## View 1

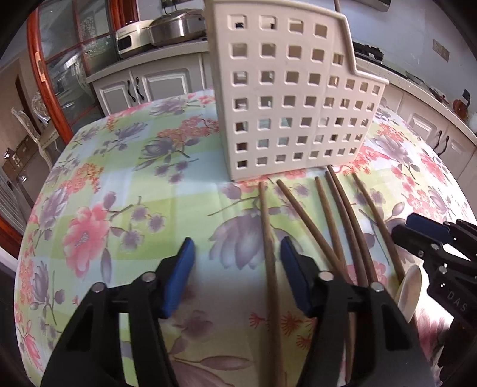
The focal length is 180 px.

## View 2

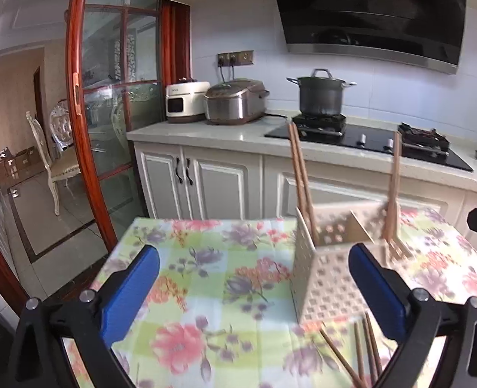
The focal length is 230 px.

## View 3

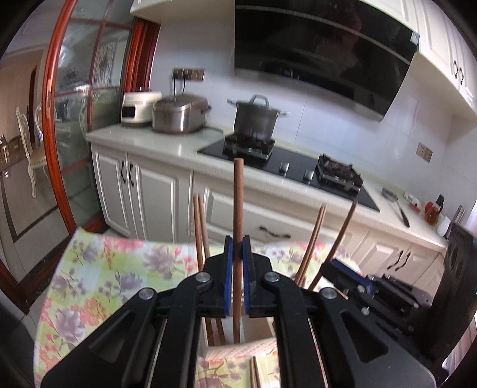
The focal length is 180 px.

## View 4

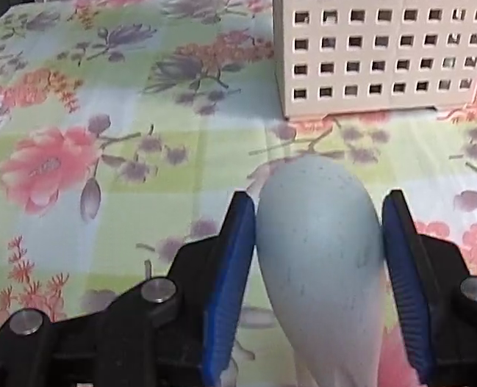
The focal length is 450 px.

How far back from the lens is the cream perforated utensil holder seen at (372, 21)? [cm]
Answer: 24.6
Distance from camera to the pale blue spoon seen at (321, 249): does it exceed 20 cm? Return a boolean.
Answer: false
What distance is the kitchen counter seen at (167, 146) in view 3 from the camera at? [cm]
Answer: 72.9
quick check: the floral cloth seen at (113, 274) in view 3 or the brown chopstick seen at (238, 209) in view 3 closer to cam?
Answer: brown chopstick
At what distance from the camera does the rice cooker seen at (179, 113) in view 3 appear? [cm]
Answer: 82.2
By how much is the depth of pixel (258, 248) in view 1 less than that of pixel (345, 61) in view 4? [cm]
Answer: 13.7
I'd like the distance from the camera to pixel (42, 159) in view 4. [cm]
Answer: 29.2
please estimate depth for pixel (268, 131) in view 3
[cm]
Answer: 79.2
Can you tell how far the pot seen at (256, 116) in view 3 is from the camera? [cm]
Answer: 73.1
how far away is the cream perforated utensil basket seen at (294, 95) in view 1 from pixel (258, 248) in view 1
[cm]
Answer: 11.1
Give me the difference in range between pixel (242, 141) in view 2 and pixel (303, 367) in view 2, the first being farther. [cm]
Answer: 58.1
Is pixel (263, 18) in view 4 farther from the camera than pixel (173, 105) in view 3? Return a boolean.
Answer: false
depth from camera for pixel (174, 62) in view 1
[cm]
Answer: 54.5
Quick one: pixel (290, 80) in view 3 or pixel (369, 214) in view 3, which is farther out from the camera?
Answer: pixel (290, 80) in view 3
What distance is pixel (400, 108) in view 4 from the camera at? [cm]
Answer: 30.3
